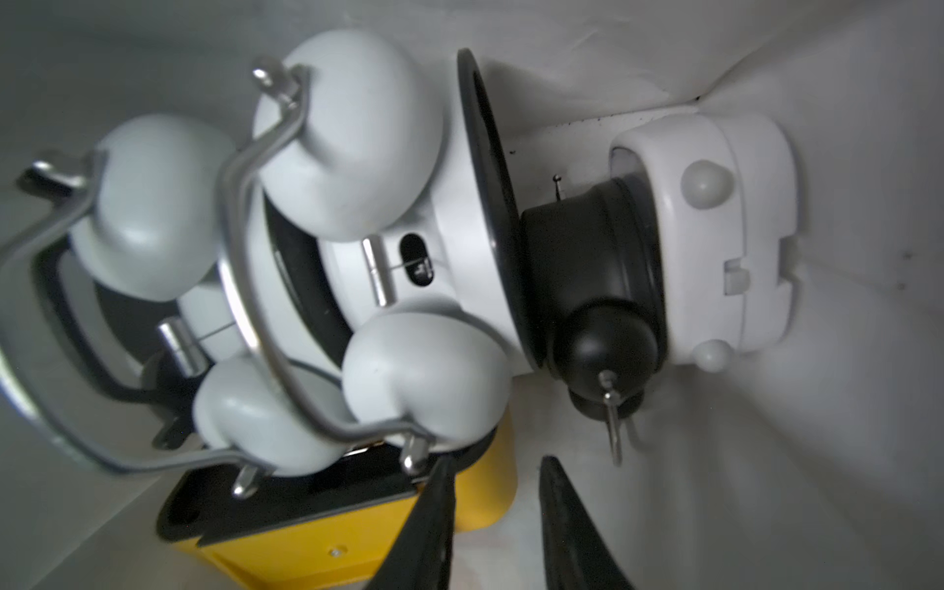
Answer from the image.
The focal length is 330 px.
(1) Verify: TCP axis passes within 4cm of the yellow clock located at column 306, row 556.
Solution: no
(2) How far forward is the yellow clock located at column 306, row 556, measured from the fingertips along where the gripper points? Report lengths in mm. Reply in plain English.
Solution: The axial distance from the jaws to the yellow clock located at column 306, row 556 is 8mm.
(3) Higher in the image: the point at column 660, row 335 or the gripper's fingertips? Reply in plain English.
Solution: The point at column 660, row 335 is higher in the image.
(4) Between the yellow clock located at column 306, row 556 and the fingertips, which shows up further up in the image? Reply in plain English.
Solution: In the image, the fingertips appear further up.
